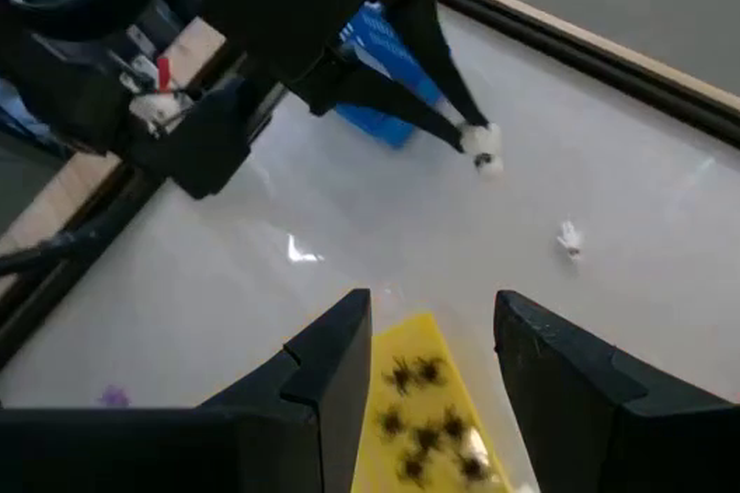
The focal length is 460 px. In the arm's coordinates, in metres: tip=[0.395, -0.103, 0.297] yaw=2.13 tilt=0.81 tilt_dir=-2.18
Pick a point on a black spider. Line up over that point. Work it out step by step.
Black spider: at (401, 376)
Spot straight below the gripper: (554, 387)
Error right in the picture: about -0.127 m
Error up in the picture: about 0.011 m
Picture right, in the arm's axes = (cos(yaw), sin(yaw)) = (cos(2.13), sin(2.13)) = (-0.531, 0.848)
Picture up, in the arm's axes = (-sin(yaw), cos(yaw)) = (-0.848, -0.531)
Move = error right * picture right + error up * picture up = -0.127 * (-0.531, 0.848) + 0.011 * (-0.848, -0.531) = (0.058, -0.114) m
Target = tip + move = (0.395, -0.103) + (0.058, -0.114) = (0.453, -0.217) m
Distance to move = sqrt(0.058^2 + (-0.114)^2) = 0.128 m
Already lined up (within 0.02 m)? 0.128 >= 0.02, so no
